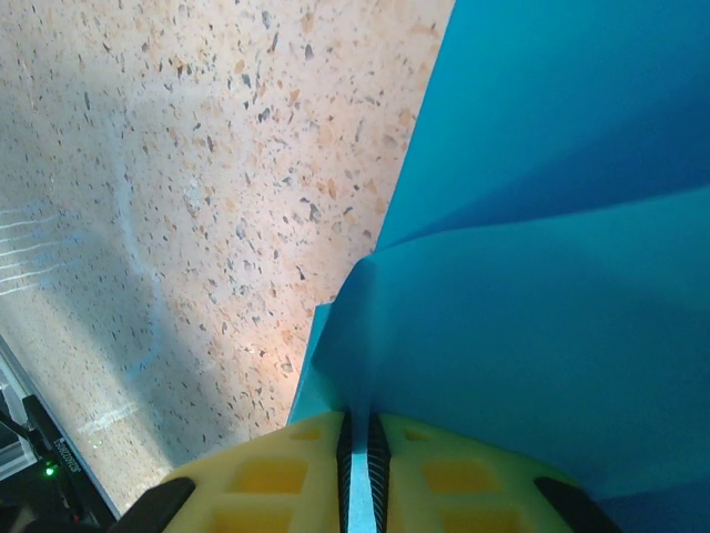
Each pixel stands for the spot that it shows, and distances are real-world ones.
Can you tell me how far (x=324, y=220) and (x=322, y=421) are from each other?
39mm

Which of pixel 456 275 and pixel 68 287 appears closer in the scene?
pixel 456 275

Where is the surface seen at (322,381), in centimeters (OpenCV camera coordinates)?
(-0.7, 2.4, 9.5)

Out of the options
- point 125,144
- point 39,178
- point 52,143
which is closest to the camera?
point 125,144

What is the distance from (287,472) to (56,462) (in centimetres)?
42.3

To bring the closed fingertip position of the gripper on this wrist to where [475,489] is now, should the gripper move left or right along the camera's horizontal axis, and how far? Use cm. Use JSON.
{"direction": "right", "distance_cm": 1.6}

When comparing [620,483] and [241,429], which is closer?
[620,483]

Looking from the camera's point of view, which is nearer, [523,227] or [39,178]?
[523,227]

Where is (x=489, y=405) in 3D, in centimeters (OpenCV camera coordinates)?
(2.1, 2.2, 7.0)

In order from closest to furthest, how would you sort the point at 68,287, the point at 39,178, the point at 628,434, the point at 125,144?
the point at 628,434 < the point at 125,144 < the point at 39,178 < the point at 68,287

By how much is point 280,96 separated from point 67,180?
0.143 metres

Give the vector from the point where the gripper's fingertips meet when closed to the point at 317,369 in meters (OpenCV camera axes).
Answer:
(-0.010, -0.013, 0.002)

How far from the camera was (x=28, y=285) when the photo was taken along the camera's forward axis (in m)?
0.297

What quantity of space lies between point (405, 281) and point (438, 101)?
0.029 m

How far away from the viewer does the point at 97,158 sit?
0.152 m

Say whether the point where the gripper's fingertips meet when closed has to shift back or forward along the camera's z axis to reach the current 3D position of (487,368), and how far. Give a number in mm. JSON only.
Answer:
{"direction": "back", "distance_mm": 25}

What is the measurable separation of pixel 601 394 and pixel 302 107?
0.223 feet

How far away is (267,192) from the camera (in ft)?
0.311

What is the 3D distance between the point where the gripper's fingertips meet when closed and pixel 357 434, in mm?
1

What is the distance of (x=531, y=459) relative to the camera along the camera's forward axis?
0.219 ft

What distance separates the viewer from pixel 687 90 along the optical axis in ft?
0.144

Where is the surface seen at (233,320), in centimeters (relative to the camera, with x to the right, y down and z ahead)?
(-3.4, 1.4, 12.1)

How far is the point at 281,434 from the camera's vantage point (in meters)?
0.077

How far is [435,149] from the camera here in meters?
0.063

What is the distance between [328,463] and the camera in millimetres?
66

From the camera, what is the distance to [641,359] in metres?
0.053
